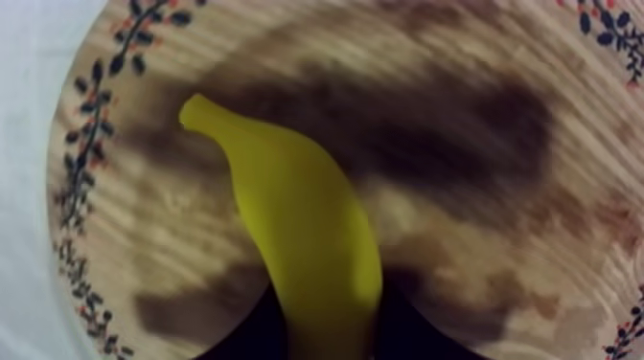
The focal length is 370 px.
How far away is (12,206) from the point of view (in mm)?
183

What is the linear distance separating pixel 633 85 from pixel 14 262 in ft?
1.28

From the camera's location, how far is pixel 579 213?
0.14 meters

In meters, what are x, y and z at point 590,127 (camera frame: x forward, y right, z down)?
(0.127, 0.115, -0.024)

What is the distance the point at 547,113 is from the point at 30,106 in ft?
0.83

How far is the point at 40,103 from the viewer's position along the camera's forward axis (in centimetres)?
15.3

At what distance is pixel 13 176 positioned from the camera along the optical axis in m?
0.17

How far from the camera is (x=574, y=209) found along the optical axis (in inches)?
5.48

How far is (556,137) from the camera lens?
13.1 centimetres

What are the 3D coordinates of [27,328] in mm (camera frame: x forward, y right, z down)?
(228, -256, 127)

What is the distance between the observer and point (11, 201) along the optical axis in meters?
0.18

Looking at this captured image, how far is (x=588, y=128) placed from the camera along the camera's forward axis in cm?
12.7
